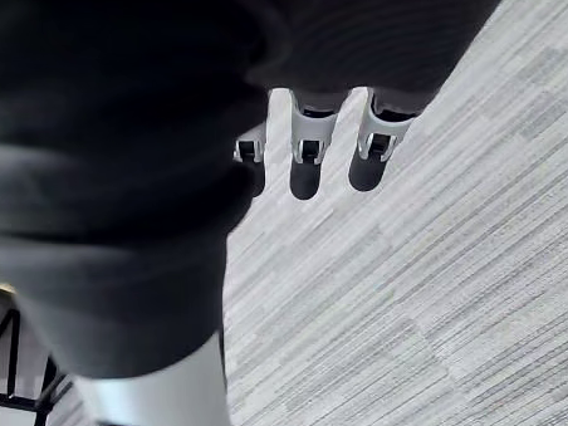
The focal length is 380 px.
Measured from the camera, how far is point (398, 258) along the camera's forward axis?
93.8 centimetres

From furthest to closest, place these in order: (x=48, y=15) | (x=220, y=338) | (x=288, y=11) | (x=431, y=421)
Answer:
1. (x=431, y=421)
2. (x=220, y=338)
3. (x=288, y=11)
4. (x=48, y=15)

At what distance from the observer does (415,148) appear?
1.04m

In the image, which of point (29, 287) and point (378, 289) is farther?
point (378, 289)

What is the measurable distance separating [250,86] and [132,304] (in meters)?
0.04

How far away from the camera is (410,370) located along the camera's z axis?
814 millimetres

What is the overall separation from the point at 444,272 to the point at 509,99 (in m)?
0.41

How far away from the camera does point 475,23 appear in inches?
3.53

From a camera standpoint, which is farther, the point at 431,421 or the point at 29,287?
the point at 431,421

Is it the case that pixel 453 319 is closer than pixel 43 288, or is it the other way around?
pixel 43 288

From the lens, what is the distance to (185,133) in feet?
0.19

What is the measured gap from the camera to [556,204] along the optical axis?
772mm

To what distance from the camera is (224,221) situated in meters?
0.07

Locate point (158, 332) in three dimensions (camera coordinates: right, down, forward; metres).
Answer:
(-0.026, 0.025, 0.076)

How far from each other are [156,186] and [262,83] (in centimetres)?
3.0

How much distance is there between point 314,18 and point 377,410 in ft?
2.97

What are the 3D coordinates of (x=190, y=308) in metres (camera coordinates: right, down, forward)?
(-0.021, 0.021, 0.080)

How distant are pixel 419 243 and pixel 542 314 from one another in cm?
27.5

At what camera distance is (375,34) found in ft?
0.25

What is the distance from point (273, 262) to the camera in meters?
1.22

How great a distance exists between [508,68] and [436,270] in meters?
0.50

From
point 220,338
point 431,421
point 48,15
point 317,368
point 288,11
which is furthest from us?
point 317,368

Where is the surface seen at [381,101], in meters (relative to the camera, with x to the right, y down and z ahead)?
(0.030, -0.034, 0.124)
